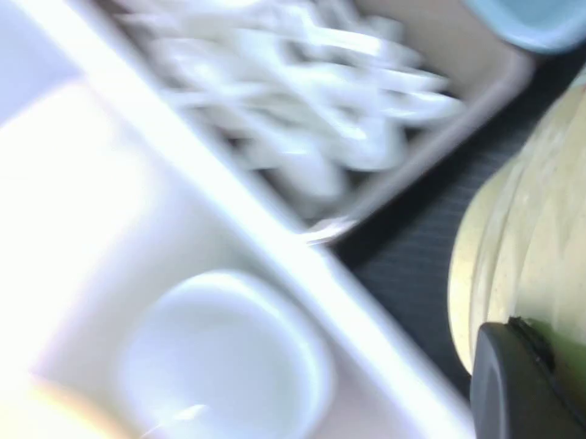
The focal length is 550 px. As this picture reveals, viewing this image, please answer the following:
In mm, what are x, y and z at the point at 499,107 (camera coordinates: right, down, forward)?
(160, -87, 421)

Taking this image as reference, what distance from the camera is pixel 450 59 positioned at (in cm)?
41.3

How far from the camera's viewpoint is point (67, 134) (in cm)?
47.0

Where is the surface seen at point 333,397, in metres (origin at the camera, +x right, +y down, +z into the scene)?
(0.030, 0.132, 0.405)

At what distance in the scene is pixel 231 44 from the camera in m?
0.42

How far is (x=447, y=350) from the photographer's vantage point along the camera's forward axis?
390mm

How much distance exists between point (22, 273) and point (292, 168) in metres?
0.23

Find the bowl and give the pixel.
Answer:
(571, 183)

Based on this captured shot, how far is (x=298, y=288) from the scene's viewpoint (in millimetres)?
369

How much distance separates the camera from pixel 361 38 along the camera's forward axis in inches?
16.56

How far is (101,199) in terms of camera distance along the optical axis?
454 mm

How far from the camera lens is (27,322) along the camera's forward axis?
43.8 cm

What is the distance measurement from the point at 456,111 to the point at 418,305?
14.6 centimetres

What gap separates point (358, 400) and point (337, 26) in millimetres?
287

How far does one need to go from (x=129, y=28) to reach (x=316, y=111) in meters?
0.16
